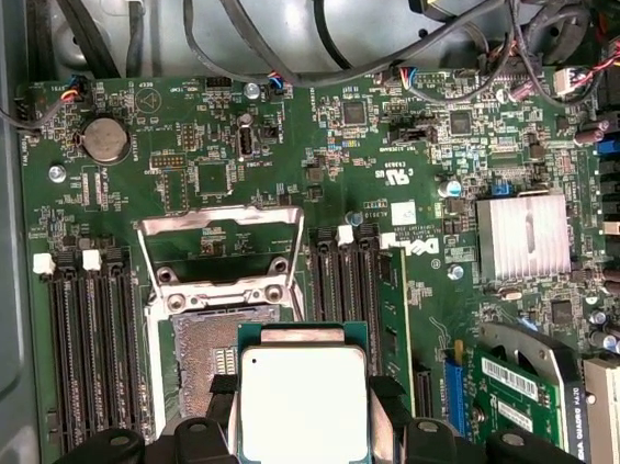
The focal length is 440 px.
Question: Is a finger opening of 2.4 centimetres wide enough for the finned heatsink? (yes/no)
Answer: No

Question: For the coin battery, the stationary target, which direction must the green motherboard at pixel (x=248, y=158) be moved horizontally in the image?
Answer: left

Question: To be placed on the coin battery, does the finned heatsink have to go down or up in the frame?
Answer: up

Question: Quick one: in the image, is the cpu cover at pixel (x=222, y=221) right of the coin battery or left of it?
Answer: right

